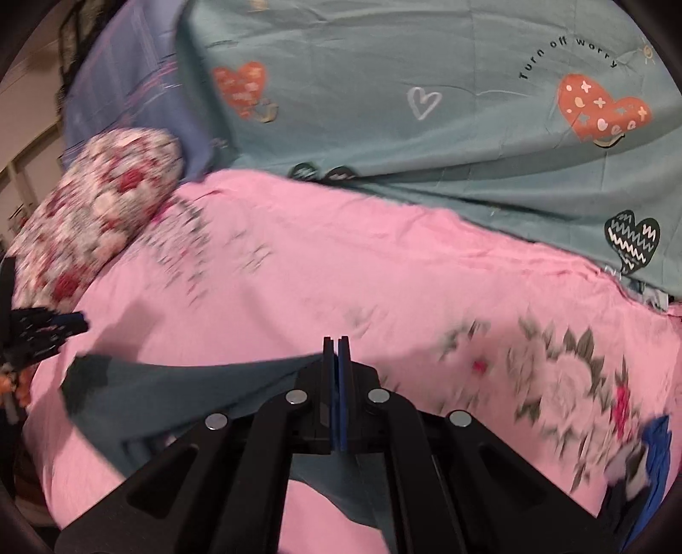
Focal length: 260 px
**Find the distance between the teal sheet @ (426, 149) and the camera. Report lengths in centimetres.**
roughly 32.1 centimetres

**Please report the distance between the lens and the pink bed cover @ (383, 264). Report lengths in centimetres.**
roughly 32.5 centimetres

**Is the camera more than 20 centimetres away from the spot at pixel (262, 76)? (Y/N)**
Y

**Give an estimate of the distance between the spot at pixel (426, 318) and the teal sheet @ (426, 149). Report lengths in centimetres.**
roughly 23.1 centimetres

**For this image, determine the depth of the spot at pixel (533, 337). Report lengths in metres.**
roughly 0.233 metres

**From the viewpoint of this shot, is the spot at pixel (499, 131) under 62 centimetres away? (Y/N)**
Y

